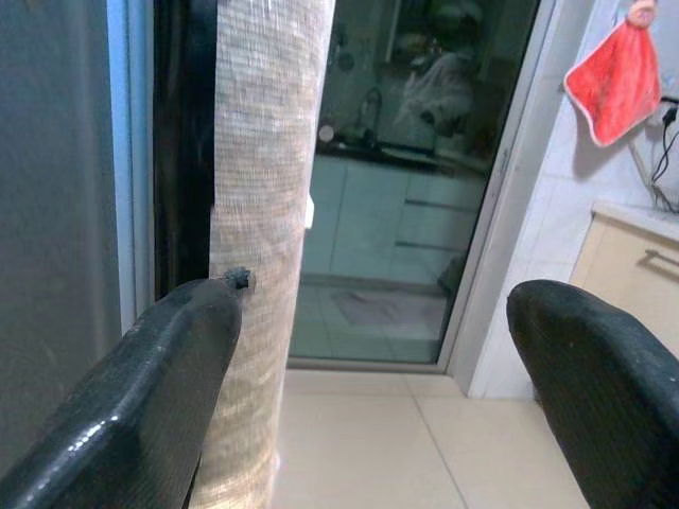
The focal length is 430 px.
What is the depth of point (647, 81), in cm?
94.2
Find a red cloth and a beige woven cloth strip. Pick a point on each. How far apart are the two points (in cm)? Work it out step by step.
Red cloth: pixel (613, 85), depth ≈ 94.5 cm
Beige woven cloth strip: pixel (272, 41), depth ≈ 9.5 cm
Gap across the image ≈ 70.8 cm
Depth gap = 94.5 - 9.5 = 85.0 cm
Total distance = sqrt(gap across the image^2 + depth gap^2) = sqrt(70.8^2 + 85.0^2) = 110.6 cm
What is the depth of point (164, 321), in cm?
7.2
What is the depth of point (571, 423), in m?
0.076
